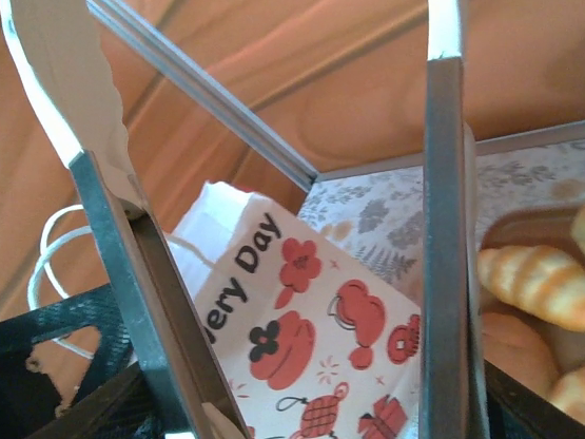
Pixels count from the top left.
Check whether the point at (40, 413) lies at a greater depth than the point at (109, 414). yep
I want to know how far the point at (563, 402) is from the point at (109, 414). approx. 32.6 centimetres
Compare the depth of the point at (424, 406) and the point at (53, 409); which is closer to the camera? the point at (424, 406)
